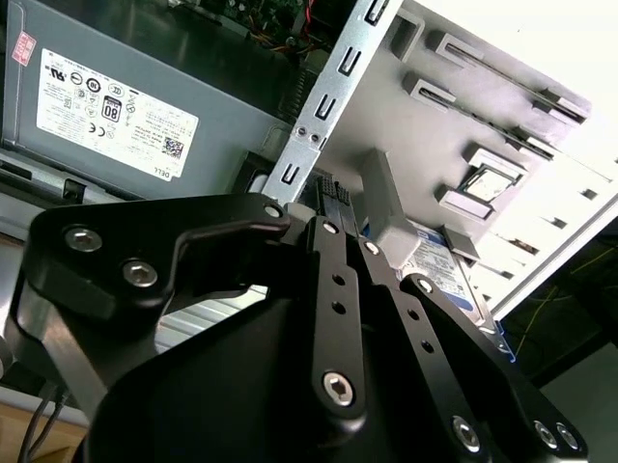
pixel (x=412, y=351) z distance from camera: 3.2 in.
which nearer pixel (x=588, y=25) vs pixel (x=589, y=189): Pixel (x=588, y=25).
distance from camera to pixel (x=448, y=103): 12.6 in.
